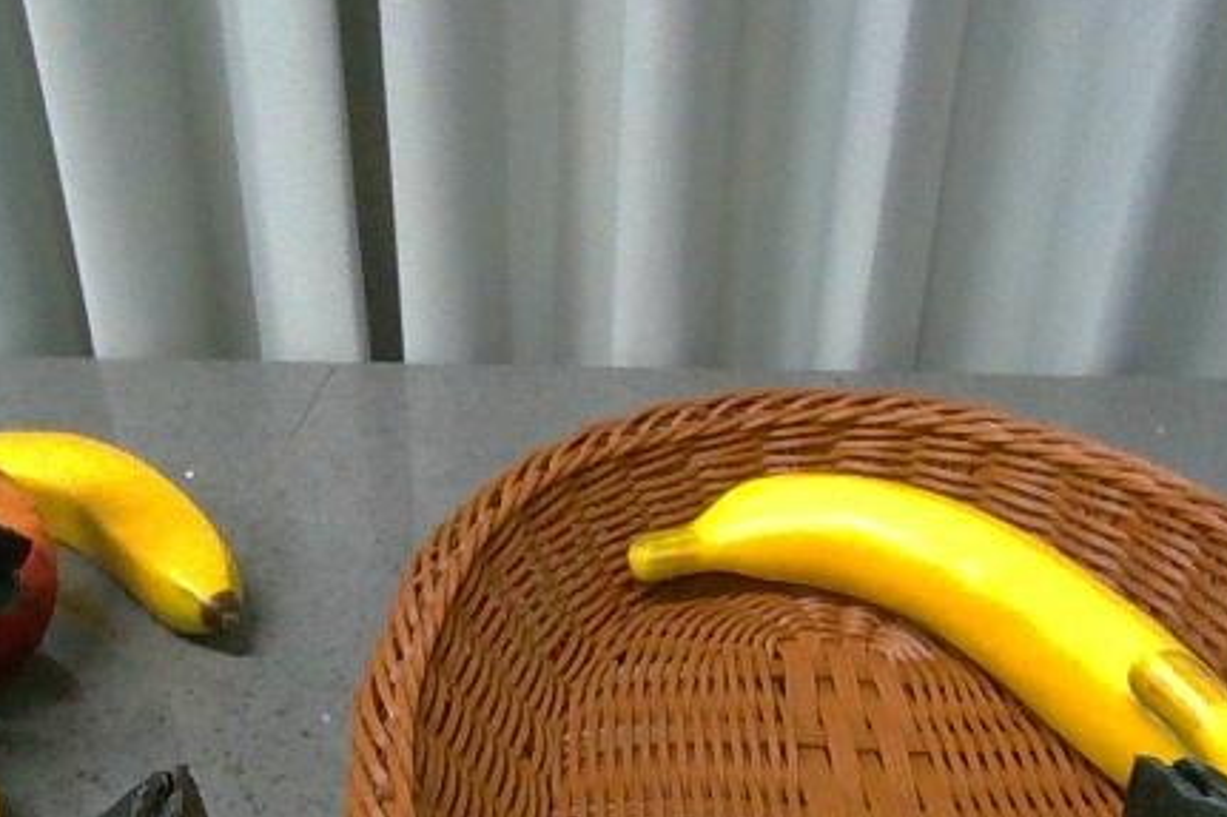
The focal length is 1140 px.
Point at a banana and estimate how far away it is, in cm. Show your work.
Position in the image: (109, 502)
Endpoints: (74, 548), (140, 458)
Apparent size = sqrt((140 - 74)**2 + (548 - 458)**2) = 112 px
Actual size ~ 4.2 cm
Distance from the camera = focal length * actual size / apparent size = 1140 * 4.2 / 112 = 42.8 cm
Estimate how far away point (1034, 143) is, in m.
0.582
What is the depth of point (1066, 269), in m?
0.606
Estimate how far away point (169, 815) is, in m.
0.090
